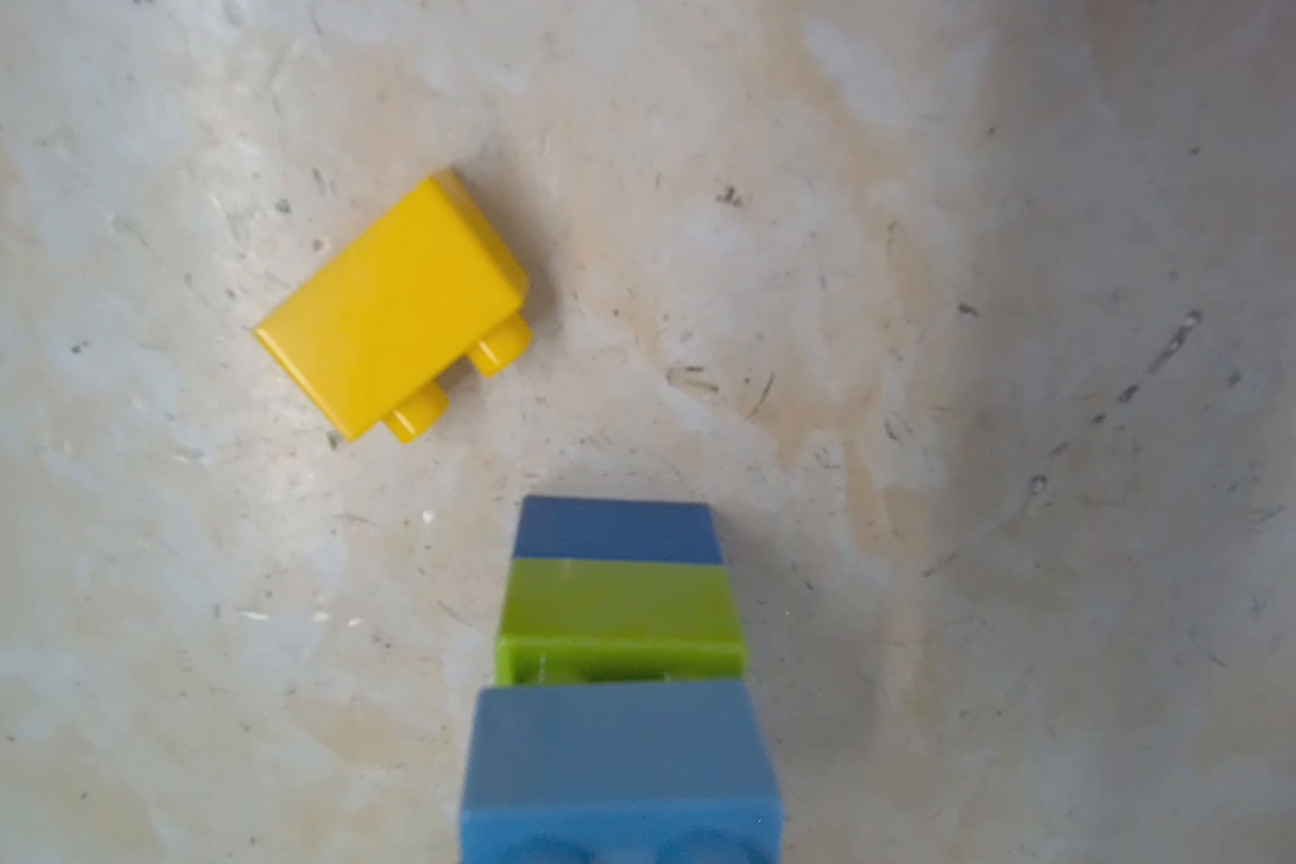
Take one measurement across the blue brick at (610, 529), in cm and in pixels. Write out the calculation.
True size: about 3.0 cm
Edges: (518, 526), (715, 533)
Apparent size = sqrt((715 - 518)^2 + (533 - 526)^2) = 197 px
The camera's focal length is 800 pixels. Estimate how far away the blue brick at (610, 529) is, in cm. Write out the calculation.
Depth = focal length * true size / apparent size = 800 * 3.0 / 197 = 12.2 cm
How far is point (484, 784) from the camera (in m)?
0.081
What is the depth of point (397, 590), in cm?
13.7
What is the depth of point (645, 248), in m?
0.118
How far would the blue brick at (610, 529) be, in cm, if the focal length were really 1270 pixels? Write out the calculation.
Depth = focal length * true size / apparent size = 1270 * 3.0 / 197 = 19.3 cm
